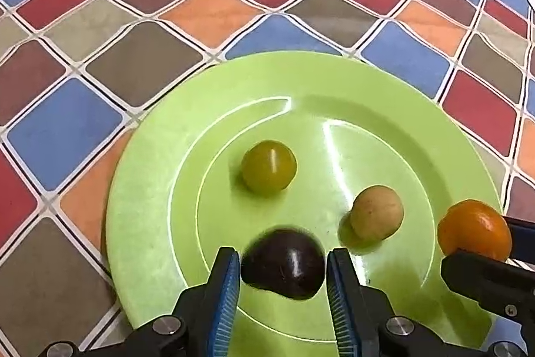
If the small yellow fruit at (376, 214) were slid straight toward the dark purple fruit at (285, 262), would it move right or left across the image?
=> left
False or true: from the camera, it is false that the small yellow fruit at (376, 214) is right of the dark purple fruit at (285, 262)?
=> false
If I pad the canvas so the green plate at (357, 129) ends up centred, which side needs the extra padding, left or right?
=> right
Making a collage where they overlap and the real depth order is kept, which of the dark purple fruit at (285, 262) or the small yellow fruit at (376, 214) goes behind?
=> the small yellow fruit
